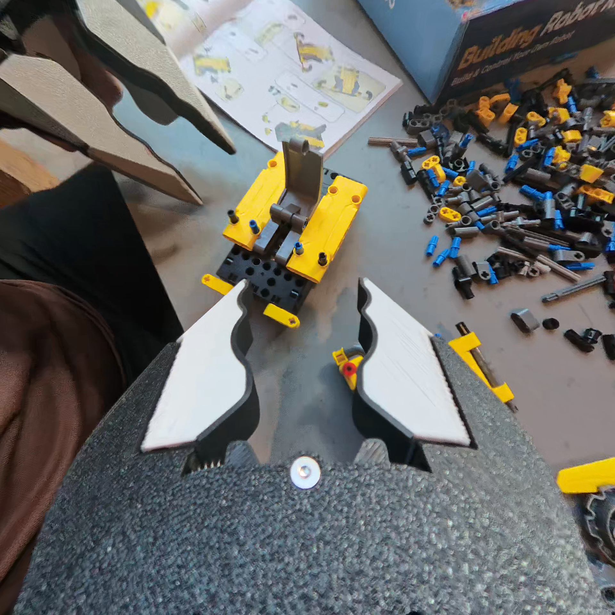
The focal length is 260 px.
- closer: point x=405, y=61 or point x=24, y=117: point x=24, y=117
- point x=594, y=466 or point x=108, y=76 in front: point x=594, y=466
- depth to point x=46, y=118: 5.2 inches
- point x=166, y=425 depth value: 2.5 inches
